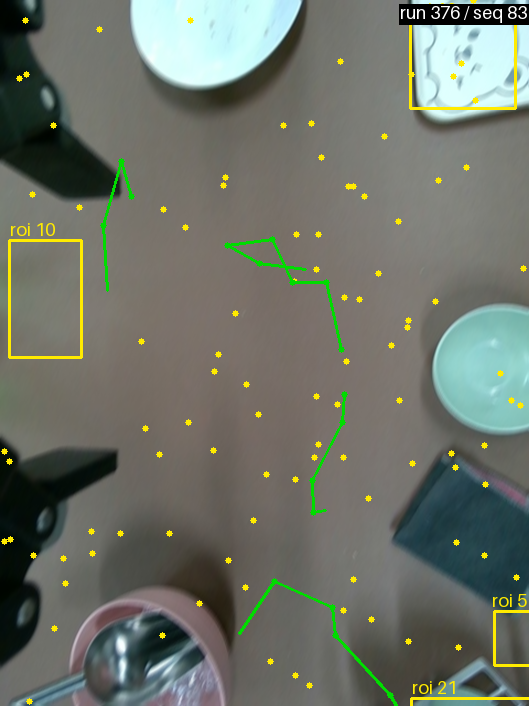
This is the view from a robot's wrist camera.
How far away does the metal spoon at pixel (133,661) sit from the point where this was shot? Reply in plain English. The depth at the metal spoon at pixel (133,661) is 50.6 centimetres.
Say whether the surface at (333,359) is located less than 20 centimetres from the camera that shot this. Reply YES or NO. NO
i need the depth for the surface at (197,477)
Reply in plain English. The depth of the surface at (197,477) is 55.4 centimetres.
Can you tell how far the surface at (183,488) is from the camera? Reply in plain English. From where the picture was taken, the surface at (183,488) is about 56.1 centimetres away.
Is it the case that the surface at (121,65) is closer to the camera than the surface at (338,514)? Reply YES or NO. NO
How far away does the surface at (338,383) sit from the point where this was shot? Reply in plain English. The depth of the surface at (338,383) is 49.9 centimetres.
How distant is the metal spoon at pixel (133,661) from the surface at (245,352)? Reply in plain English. A string stretched from the surface at (245,352) to the metal spoon at pixel (133,661) would measure 39.4 centimetres.
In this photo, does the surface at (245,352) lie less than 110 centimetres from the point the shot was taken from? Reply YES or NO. YES
